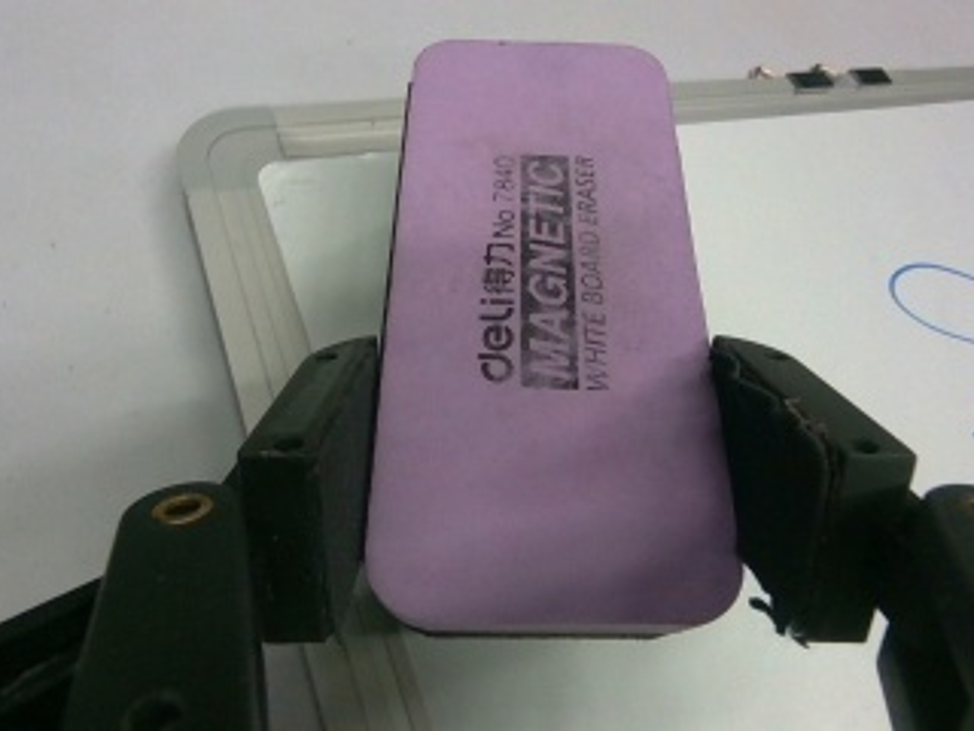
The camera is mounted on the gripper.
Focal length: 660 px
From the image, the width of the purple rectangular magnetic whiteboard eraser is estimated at 0.047 m.
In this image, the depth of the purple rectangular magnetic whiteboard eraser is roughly 0.085 m.
